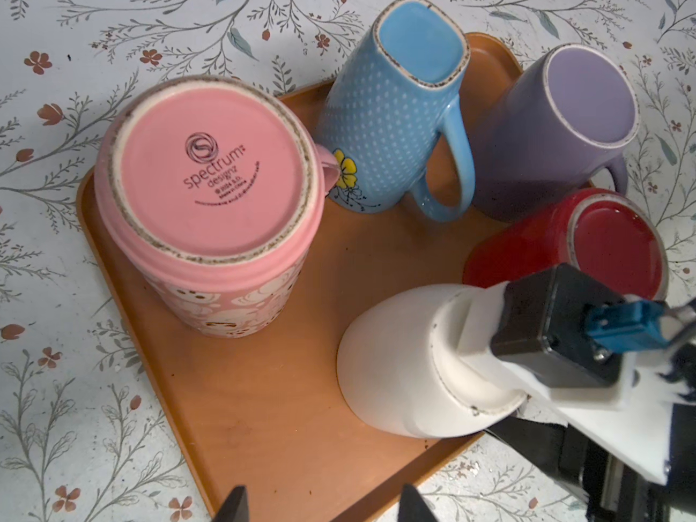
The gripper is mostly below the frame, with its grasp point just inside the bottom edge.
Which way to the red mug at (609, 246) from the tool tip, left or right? Right.
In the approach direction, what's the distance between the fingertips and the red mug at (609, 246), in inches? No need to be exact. 5in.
